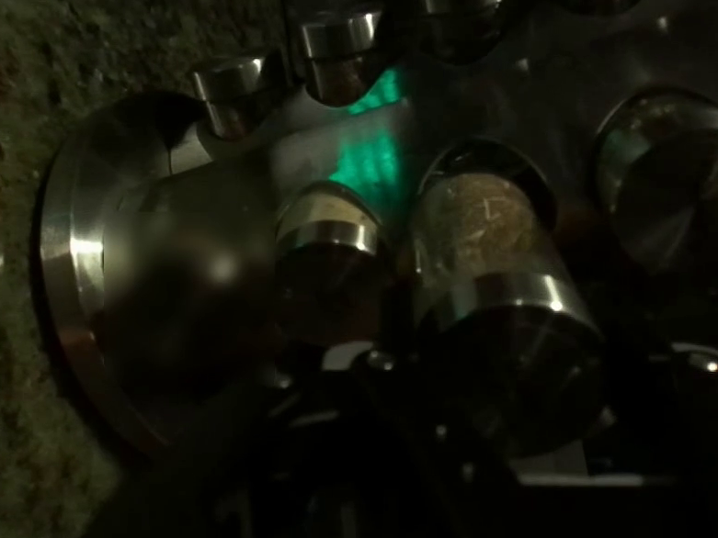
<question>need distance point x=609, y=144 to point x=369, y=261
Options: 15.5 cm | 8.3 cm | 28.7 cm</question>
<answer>8.3 cm</answer>
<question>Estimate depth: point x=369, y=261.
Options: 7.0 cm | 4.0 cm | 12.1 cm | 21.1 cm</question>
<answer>21.1 cm</answer>
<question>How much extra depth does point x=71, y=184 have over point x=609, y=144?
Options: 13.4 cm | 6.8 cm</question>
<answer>6.8 cm</answer>
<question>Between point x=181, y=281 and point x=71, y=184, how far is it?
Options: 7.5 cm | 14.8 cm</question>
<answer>7.5 cm</answer>
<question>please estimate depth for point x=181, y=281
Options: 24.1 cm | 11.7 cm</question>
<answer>24.1 cm</answer>
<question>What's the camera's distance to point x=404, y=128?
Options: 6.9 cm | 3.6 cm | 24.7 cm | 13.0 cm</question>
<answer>24.7 cm</answer>
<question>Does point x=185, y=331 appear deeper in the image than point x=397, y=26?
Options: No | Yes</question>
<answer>No</answer>
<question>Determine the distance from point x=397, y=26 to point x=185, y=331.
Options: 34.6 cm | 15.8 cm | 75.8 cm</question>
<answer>15.8 cm</answer>
